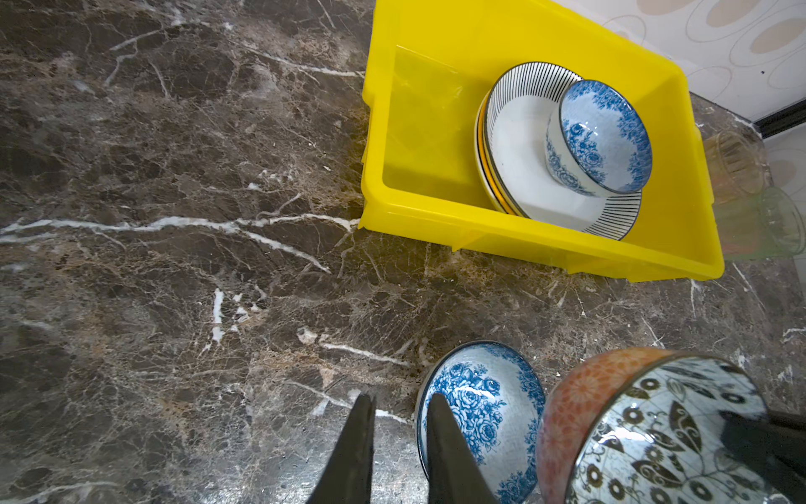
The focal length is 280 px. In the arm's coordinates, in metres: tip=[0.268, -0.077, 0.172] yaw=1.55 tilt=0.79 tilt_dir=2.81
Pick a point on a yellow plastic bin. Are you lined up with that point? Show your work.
Yellow plastic bin: pixel (443, 48)
Spot straight below the gripper: (340, 367)
Gap right in the image ≈ 0.095 m
Gap up in the image ≈ 0.321 m
Image right, in the arm's axes = (cos(yaw), sin(yaw)) = (cos(1.55), sin(1.55)) = (0.021, 1.000)
Image up, in the arm's axes = (-sin(yaw), cos(yaw)) = (-1.000, 0.021)
Move = gap right × image right + gap up × image up = 0.095 × (0.021, 1.000) + 0.321 × (-1.000, 0.021) = (-0.319, 0.102) m
New position = tip + move = (0.268, -0.077) + (-0.319, 0.102) = (-0.051, 0.025) m
Length of the move = √((-0.319)² + 0.102²) = 0.335 m
Lined up (within 0.02 m)? 0.335 ≥ 0.02, so no
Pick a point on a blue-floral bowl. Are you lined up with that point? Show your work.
Blue-floral bowl: pixel (597, 139)
Spot straight below the gripper: (340, 367)
Gap right in the image ≈ 0.274 m
Gap up in the image ≈ 0.228 m
Image right, in the arm's axes = (cos(yaw), sin(yaw)) = (cos(1.55), sin(1.55)) = (0.021, 1.000)
Image up, in the arm's axes = (-sin(yaw), cos(yaw)) = (-1.000, 0.021)
Move = gap right × image right + gap up × image up = 0.274 × (0.021, 1.000) + 0.228 × (-1.000, 0.021) = (-0.222, 0.279) m
New position = tip + move = (0.268, -0.077) + (-0.222, 0.279) = (0.046, 0.202) m
Length of the move = √((-0.222)² + 0.279²) = 0.357 m
Lined up (within 0.02 m)? 0.357 ≥ 0.02, so no
